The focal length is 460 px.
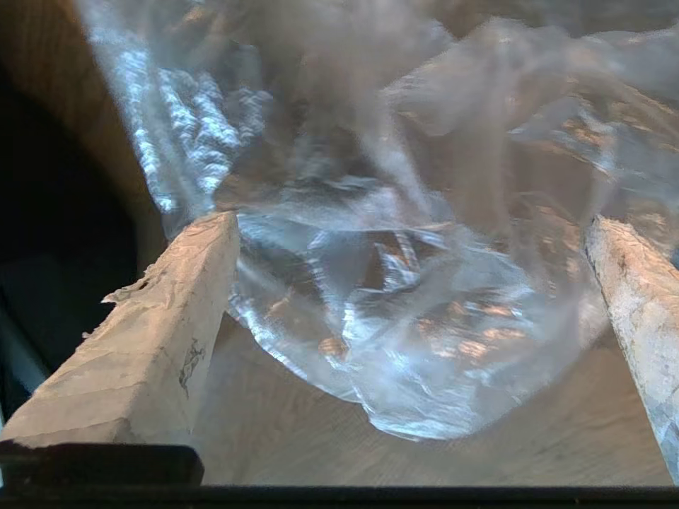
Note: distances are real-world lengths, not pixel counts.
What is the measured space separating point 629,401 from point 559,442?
10.7 centimetres

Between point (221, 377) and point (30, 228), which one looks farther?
point (221, 377)

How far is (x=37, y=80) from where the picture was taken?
1.650 ft

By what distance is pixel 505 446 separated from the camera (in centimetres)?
60.3

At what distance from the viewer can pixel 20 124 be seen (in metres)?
0.436

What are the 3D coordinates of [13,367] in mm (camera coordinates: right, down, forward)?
(-259, 90, 383)

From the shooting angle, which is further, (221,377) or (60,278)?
(221,377)

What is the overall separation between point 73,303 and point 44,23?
0.918 ft

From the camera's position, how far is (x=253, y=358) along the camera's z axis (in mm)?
649

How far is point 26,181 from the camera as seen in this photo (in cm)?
38.9

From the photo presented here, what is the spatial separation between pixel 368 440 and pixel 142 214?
0.424m

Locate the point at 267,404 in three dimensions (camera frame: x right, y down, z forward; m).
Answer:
(-0.104, 0.216, 0.671)

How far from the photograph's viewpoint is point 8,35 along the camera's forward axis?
48.7 centimetres

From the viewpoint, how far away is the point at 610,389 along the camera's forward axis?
0.525 m

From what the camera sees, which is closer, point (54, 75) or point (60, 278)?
point (60, 278)

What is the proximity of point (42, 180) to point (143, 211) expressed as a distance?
136 millimetres

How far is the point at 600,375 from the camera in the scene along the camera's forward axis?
1.707 feet

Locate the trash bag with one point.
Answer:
[417,233]
